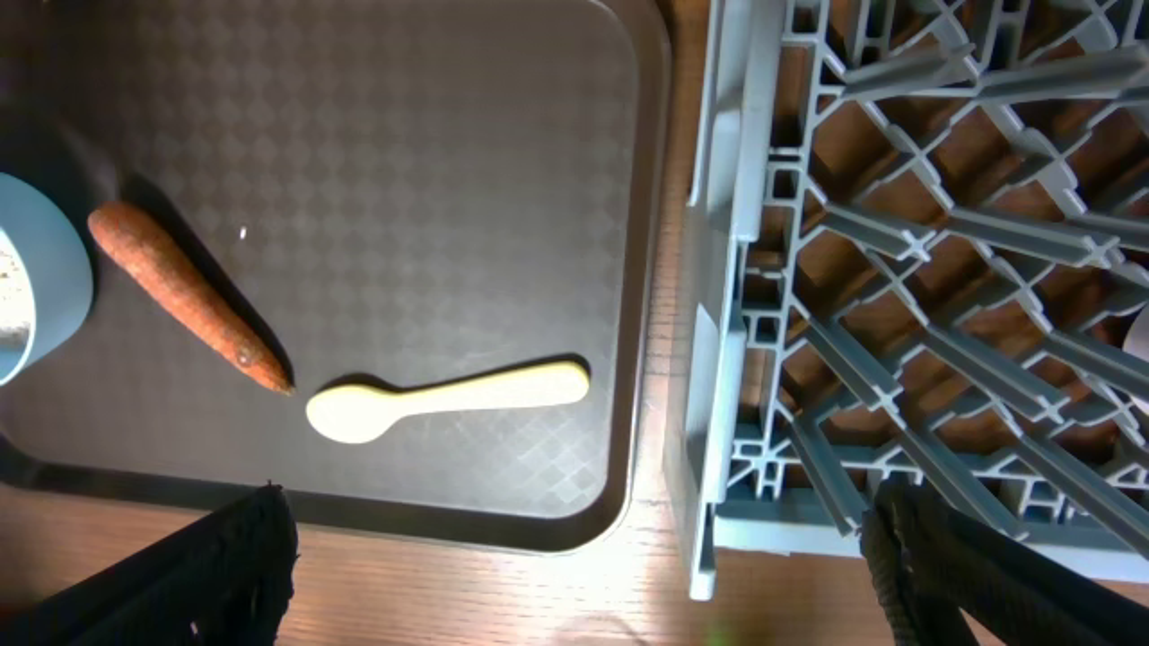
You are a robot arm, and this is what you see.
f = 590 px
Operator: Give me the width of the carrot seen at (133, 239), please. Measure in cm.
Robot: 2.2 cm
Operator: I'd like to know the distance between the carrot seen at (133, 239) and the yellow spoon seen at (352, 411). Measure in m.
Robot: 0.136 m
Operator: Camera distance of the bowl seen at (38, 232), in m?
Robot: 0.286 m
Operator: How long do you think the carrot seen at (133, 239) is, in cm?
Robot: 12.8 cm
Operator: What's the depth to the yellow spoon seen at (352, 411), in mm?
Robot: 320 mm
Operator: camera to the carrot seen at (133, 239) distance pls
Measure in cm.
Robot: 28.4 cm
